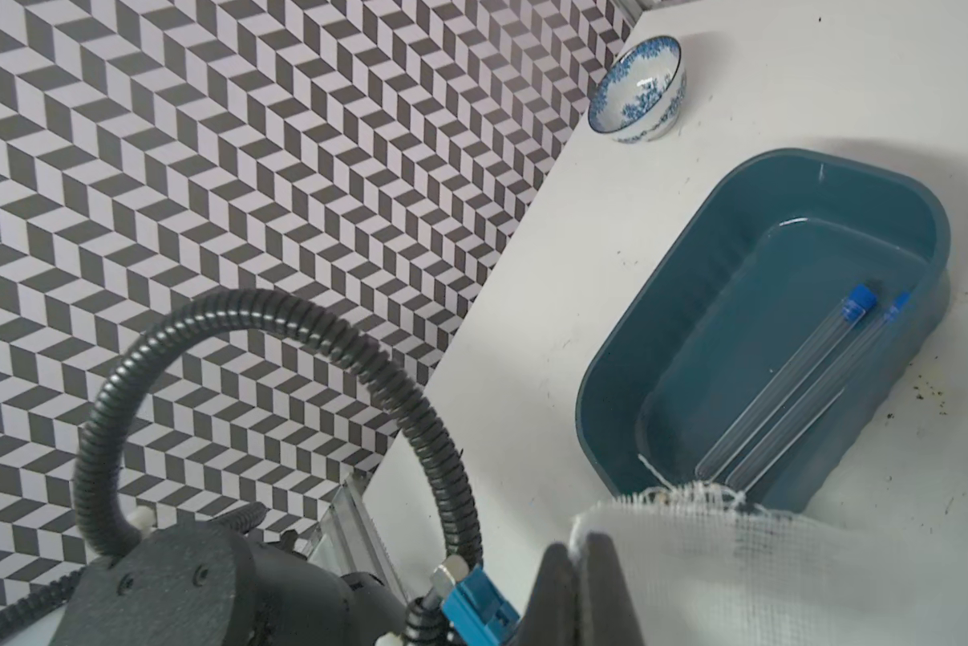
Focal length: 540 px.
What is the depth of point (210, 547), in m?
0.15
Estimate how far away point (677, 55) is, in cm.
54.8
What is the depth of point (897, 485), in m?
0.29
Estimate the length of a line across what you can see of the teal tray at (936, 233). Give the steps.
Physical size ≈ 23.2 cm
Edges: (667, 478), (885, 171)
Size in the image = √((885 - 667)² + (478 - 171)²) = 377 px
